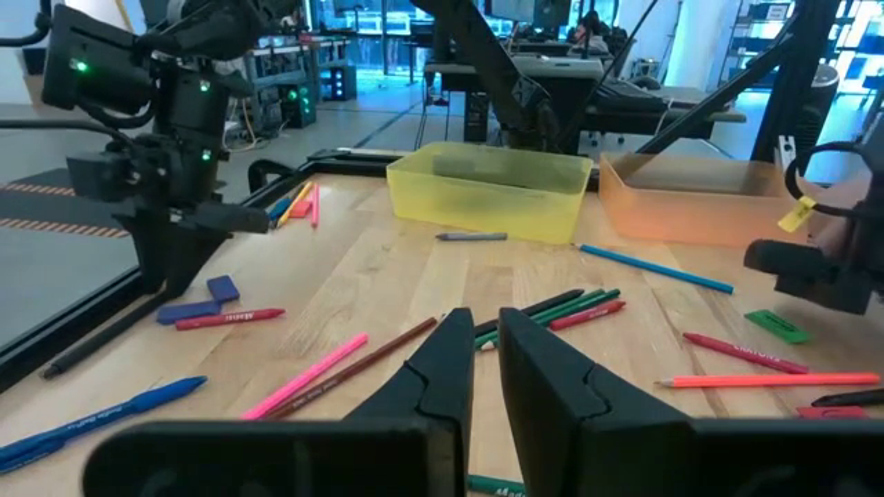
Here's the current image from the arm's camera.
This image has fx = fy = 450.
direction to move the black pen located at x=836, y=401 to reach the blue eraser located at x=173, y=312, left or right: left
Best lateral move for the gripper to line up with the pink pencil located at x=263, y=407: left.
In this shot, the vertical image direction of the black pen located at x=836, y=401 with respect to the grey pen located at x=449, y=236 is down.
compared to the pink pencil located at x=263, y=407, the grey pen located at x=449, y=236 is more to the right in this shot.
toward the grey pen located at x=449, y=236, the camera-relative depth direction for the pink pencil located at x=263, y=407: farther
